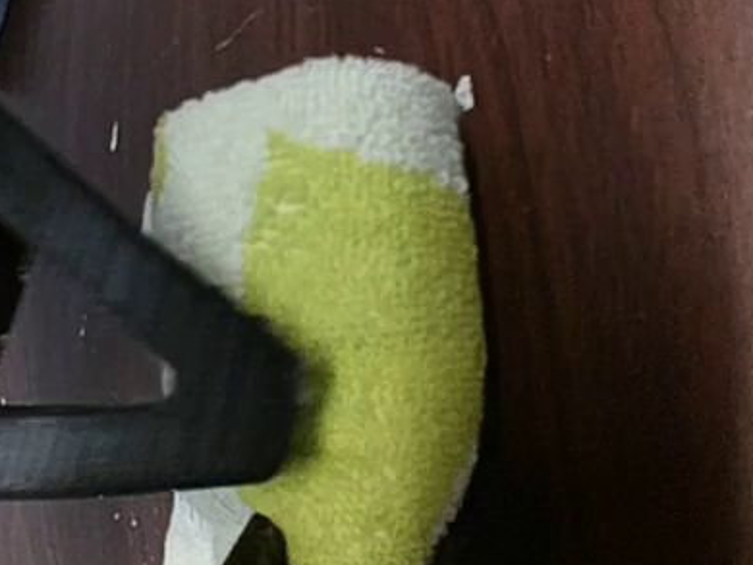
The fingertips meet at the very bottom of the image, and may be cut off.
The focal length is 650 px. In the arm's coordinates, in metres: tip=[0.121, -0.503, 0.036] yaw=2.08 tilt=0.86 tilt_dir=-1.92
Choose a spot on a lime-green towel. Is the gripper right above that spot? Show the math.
Lime-green towel: pixel (309, 184)
Where the gripper would land: (433, 506)
Gap right in the picture: about 0.010 m, ignoring height (the point only appears left of the landing spot because of the viewpoint)
Gap up in the picture: about 0.052 m
Picture right, in the arm's axes = (cos(yaw), sin(yaw)) = (cos(2.08), sin(2.08)) = (-0.487, 0.873)
Picture up, in the arm's axes = (-sin(yaw), cos(yaw)) = (-0.873, -0.487)
Move = gap right * picture right + gap up * picture up = 0.010 * (-0.487, 0.873) + 0.052 * (-0.873, -0.487) = (-0.050, -0.017) m
New position = tip + move = (0.121, -0.503) + (-0.050, -0.017) = (0.071, -0.520) m
Length of the move = sqrt((-0.050)^2 + (-0.017)^2) = 0.053 m
Lined up (within 0.02 m)? 0.053 >= 0.02, so no
